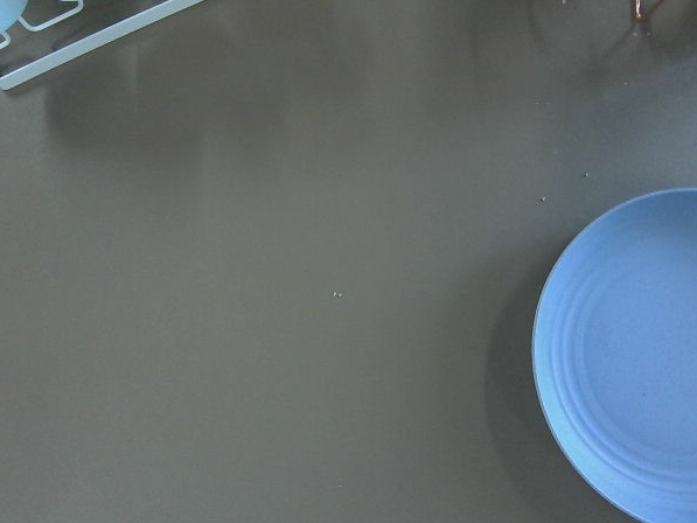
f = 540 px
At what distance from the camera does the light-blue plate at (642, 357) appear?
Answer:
37.8 cm
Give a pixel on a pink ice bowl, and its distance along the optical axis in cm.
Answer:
no pink ice bowl visible
